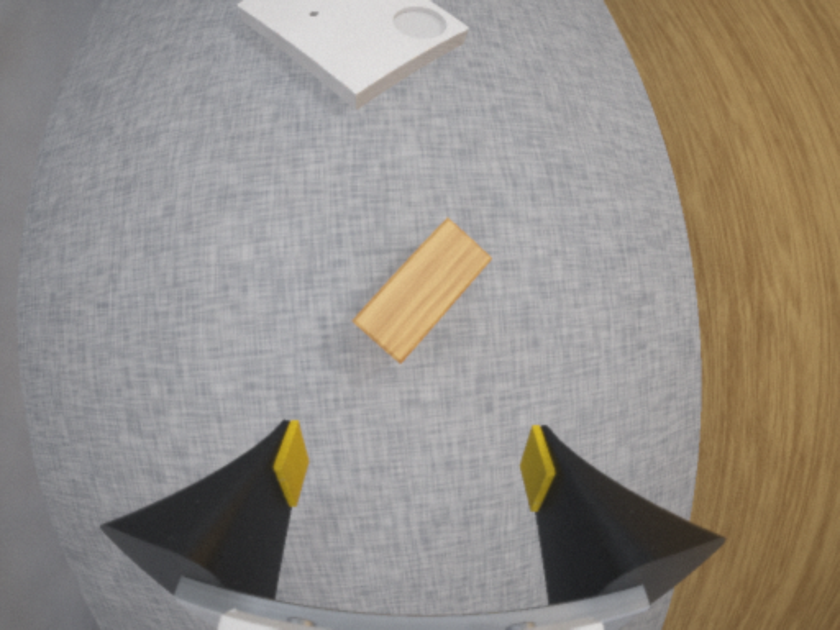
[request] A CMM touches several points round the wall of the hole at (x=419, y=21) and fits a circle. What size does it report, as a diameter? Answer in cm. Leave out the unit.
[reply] 3.6
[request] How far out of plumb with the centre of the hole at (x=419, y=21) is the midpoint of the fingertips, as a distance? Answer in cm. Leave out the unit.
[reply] 23.5
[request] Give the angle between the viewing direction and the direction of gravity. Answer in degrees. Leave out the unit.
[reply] 9
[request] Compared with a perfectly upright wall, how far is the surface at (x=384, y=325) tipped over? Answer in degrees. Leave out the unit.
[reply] 90
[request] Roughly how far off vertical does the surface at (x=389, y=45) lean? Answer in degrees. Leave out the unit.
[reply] 90
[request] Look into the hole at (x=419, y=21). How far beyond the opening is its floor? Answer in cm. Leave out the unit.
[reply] 0.6
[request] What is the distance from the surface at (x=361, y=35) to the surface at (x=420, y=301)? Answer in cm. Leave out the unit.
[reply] 17.4
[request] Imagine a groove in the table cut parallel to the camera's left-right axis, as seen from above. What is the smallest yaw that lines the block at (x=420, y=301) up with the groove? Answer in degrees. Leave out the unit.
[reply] 49
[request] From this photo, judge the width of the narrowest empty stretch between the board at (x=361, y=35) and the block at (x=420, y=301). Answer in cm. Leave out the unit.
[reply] 9.2
